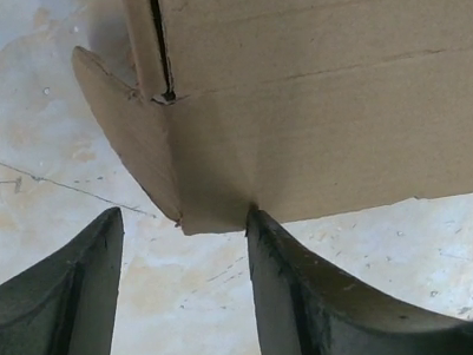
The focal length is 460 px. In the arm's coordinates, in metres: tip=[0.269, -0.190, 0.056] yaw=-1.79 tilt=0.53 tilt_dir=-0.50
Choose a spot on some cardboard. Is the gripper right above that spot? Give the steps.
Cardboard: pixel (345, 41)
Spot straight below the gripper: (190, 222)
Gap right in the image: about 0.037 m
Gap up in the image: about 0.058 m
Image right, in the arm's axes = (cos(yaw), sin(yaw)) = (cos(-1.79), sin(-1.79)) = (-0.217, -0.976)
Image up, in the arm's axes = (-sin(yaw), cos(yaw)) = (0.976, -0.217)
Move = gap right * image right + gap up * image up = 0.037 * (-0.217, -0.976) + 0.058 * (0.976, -0.217) = (0.049, -0.049) m
Goal = tip + move = (0.269, -0.190) + (0.049, -0.049) = (0.318, -0.239) m
Distance to move = sqrt(0.049^2 + (-0.049)^2) = 0.069 m
Lined up (within 0.02 m)? 0.069 >= 0.02, so no
